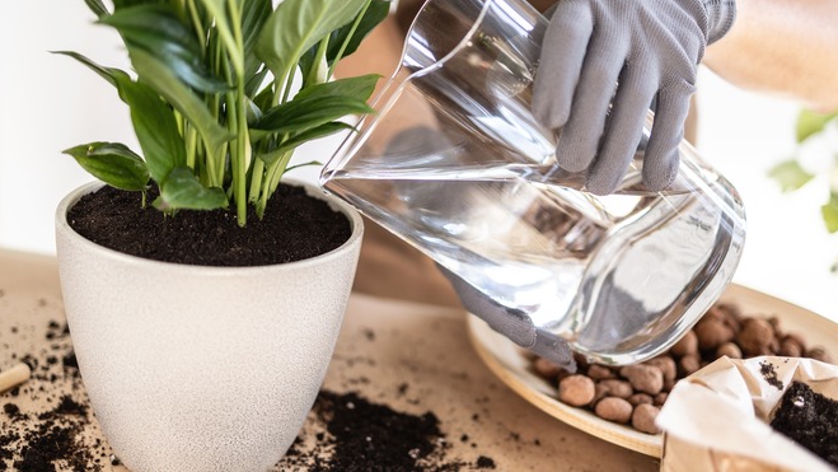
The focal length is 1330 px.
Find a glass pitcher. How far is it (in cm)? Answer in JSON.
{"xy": [519, 190], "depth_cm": 67.2}
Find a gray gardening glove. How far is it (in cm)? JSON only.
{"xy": [632, 54], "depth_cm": 67.9}
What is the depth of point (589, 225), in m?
0.690
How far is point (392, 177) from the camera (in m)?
0.649
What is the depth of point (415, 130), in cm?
64.1
